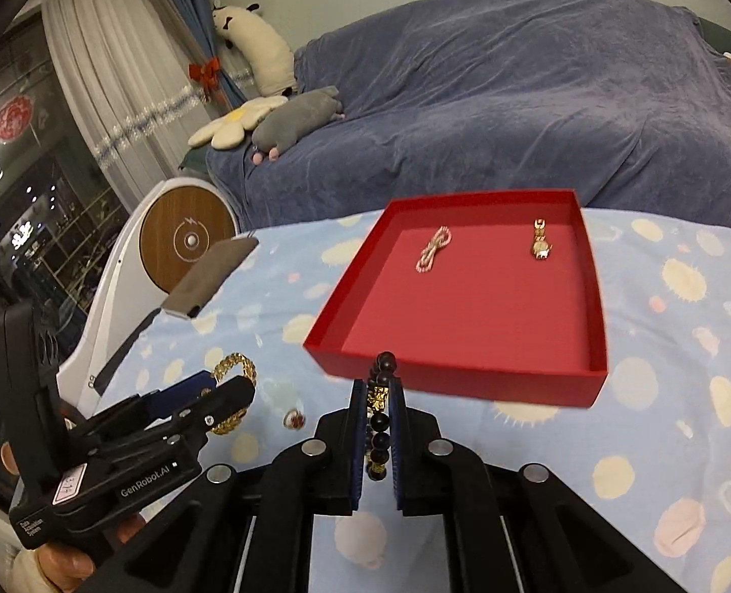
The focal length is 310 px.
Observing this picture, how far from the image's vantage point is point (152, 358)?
0.45 metres

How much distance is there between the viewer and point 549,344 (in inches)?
8.95

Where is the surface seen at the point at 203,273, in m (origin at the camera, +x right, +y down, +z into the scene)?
(-0.325, -0.048, 0.562)

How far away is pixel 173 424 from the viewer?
119 mm

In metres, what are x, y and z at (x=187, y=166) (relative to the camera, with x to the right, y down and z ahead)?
(-0.847, -0.623, 1.210)

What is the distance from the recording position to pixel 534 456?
173mm

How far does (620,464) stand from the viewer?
13.6cm

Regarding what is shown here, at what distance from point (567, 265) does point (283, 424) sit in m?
0.33

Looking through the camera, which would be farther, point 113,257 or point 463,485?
point 113,257

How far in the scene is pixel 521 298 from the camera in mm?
273

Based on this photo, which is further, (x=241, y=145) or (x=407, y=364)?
(x=241, y=145)

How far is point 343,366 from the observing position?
26.3 cm

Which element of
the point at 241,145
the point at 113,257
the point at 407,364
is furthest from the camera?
the point at 241,145

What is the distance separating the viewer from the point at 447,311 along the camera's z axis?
298mm

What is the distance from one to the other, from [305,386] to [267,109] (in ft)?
4.14

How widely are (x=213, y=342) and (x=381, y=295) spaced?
254mm

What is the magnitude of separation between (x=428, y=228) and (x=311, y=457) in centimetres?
37.5

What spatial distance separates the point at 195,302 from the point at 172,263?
705 mm

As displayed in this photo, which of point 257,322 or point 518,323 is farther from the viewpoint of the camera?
point 257,322

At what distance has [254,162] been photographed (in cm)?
117.4

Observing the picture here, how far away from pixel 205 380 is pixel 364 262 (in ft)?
0.70

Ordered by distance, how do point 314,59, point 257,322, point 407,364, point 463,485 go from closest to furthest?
1. point 463,485
2. point 407,364
3. point 257,322
4. point 314,59

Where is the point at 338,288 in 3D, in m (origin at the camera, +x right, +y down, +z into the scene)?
(-0.027, -0.008, 0.311)
